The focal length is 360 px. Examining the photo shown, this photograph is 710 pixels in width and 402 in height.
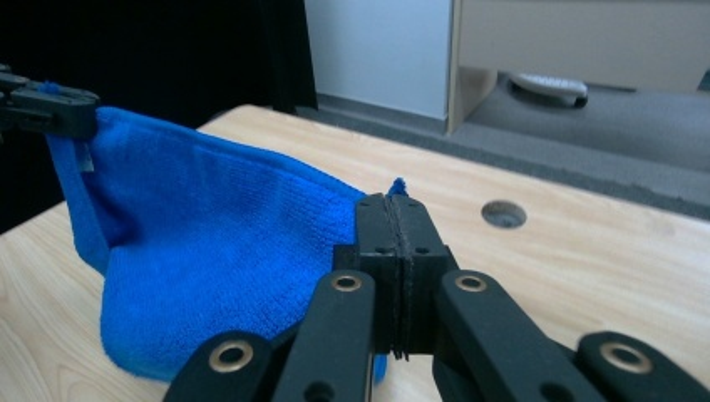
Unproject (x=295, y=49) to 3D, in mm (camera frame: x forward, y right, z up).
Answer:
(1689, -269, 710)

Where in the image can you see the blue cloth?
(218,243)

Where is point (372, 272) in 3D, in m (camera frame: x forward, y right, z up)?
(0.077, 0.004, -0.015)

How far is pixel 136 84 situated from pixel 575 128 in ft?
5.932

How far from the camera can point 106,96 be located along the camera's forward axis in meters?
1.266

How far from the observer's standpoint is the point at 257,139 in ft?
2.043

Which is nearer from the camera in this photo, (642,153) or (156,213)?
(156,213)

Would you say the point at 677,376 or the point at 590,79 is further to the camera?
the point at 590,79

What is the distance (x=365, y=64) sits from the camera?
176.4 centimetres

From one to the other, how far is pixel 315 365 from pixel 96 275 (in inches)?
18.45

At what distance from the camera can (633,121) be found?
158.2 cm

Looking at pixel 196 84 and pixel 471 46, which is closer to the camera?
pixel 471 46

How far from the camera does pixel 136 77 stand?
1331mm

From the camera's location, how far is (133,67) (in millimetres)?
1312

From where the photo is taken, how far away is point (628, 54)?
1137 mm

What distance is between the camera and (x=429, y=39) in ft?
4.881

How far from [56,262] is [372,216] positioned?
0.508 m

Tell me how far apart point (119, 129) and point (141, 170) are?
1.13 inches
